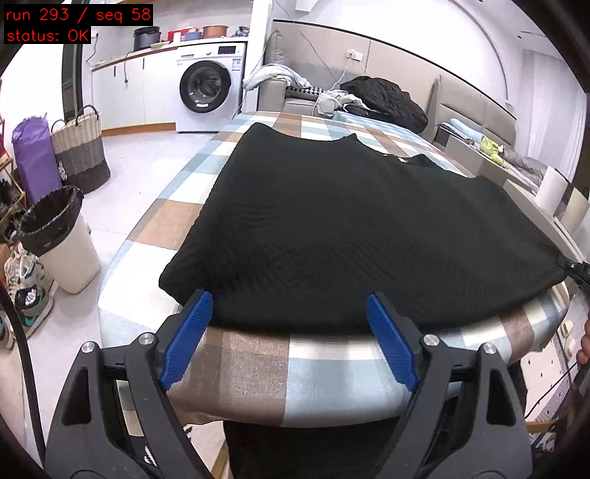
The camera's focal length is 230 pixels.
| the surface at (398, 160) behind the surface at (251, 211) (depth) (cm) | 20.1 |
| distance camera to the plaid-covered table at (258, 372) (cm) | 11.0 |
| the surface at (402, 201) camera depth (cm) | 28.6 |
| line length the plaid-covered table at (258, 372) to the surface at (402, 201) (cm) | 27.6 |
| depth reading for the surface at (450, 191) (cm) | 33.8 |
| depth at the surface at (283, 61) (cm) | 163.0 |
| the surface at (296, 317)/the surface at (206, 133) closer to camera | surface at (296, 317) |
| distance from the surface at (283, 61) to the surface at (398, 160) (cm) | 188.1 |
